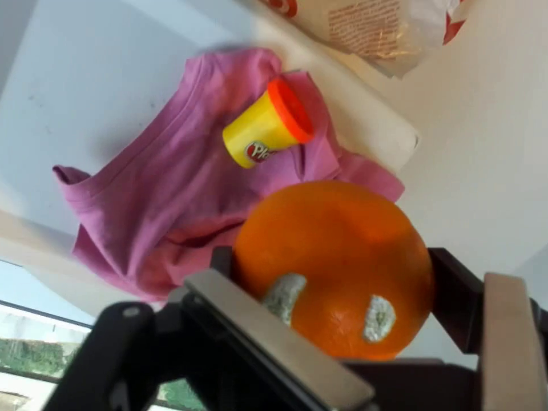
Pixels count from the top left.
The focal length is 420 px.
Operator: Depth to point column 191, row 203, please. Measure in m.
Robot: ~0.319 metres.
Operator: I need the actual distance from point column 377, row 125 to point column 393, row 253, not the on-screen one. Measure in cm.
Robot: ~26.1 centimetres.
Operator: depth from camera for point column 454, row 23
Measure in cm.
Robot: ~47.0 centimetres.
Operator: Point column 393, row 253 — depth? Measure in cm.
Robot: ~13.9 centimetres.
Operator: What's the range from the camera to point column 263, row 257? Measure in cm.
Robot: ~13.9 centimetres.
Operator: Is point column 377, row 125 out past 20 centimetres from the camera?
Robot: Yes.
